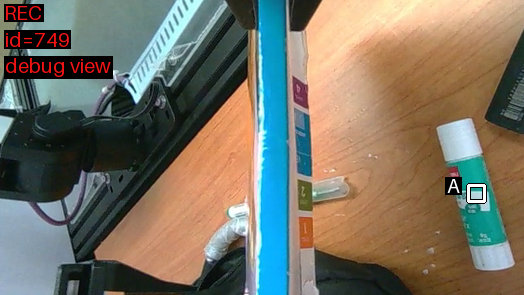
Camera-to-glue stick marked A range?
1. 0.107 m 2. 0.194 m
2. 0.194 m
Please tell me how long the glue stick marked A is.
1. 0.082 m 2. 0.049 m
1. 0.082 m
